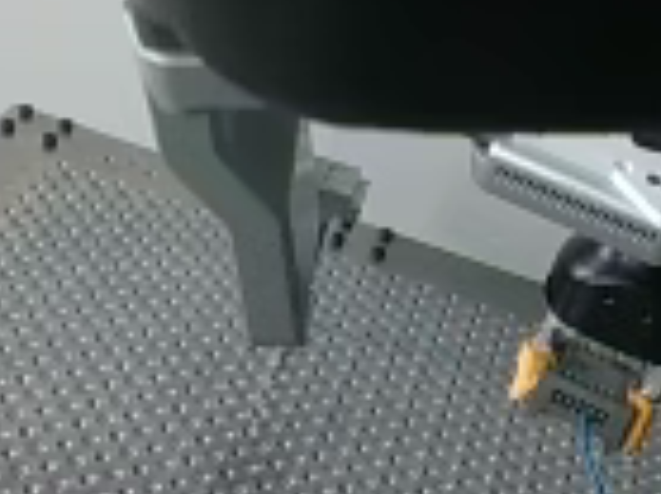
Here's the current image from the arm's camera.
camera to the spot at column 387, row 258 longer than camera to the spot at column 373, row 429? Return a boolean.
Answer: True
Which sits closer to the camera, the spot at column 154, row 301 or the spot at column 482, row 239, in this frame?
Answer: Of the spot at column 154, row 301 and the spot at column 482, row 239, the one in front from the camera's view is the spot at column 154, row 301.
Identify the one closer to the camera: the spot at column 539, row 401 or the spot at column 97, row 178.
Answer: Of the spot at column 539, row 401 and the spot at column 97, row 178, nearest the camera position is the spot at column 539, row 401.
